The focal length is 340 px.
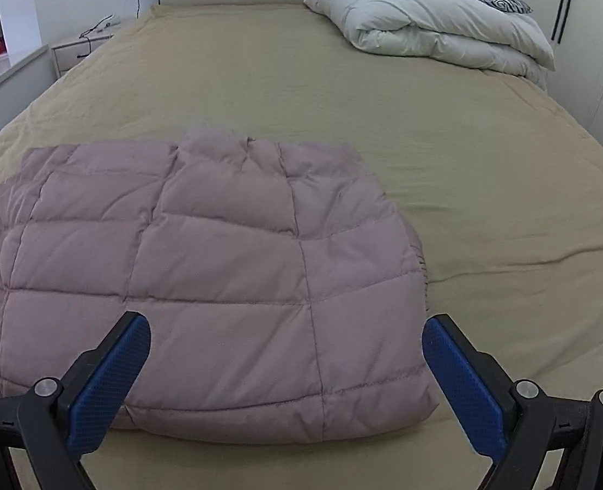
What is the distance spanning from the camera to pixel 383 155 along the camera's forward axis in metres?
0.570

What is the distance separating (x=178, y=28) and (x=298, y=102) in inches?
36.85

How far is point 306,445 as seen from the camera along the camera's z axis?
258 millimetres

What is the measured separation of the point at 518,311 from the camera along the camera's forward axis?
14.31 inches

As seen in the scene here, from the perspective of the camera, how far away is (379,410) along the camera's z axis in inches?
8.98

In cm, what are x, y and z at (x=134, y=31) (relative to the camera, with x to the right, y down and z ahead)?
(-75.0, -95.6, 115.3)

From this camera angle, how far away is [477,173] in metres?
0.571

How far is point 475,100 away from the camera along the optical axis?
0.837 m

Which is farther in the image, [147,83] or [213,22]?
[213,22]

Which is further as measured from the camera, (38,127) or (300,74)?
(300,74)

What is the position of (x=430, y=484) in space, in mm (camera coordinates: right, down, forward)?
(119, 219, 234)

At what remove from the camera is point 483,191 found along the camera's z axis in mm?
534

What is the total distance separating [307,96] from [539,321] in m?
0.636

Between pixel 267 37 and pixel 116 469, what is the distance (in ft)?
4.185

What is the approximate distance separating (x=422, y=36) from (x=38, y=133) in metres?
1.198

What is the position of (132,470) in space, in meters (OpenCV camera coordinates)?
(-0.144, 0.198, 0.216)

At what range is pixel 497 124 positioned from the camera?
746 mm

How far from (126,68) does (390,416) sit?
106.0 centimetres

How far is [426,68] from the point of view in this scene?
3.159ft

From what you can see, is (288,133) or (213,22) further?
(213,22)

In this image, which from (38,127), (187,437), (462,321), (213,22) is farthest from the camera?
(213,22)

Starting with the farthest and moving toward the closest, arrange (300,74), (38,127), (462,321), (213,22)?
(213,22), (300,74), (38,127), (462,321)

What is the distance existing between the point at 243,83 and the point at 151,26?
37.11 inches
